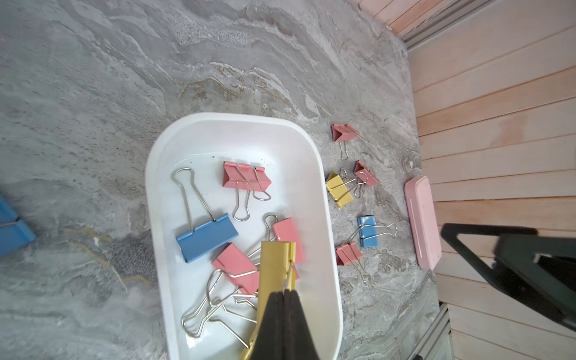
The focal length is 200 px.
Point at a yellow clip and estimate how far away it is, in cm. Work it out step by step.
Position in the image: (339, 191)
Opposite edges: (329, 175), (346, 203)
Size in pixels = √((346 − 329)² + (203 − 175)²) = 33 px
Actual size ≈ 5.3 cm
Depth = focal length × actual size ÷ size in pixels = 200 × 5.3 ÷ 33 = 32.1 cm
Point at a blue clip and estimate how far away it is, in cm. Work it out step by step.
Position in the image: (369, 240)
Opposite edges: (366, 216), (369, 246)
Size in pixels = √((369 − 366)² + (246 − 216)²) = 30 px
Actual size ≈ 5.1 cm
Depth = focal length × actual size ÷ size in pixels = 200 × 5.1 ÷ 30 = 34.0 cm
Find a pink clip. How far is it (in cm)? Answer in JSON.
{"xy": [363, 173], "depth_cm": 35.6}
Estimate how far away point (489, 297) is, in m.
0.512
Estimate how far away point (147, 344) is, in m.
0.168
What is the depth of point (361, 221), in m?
0.351
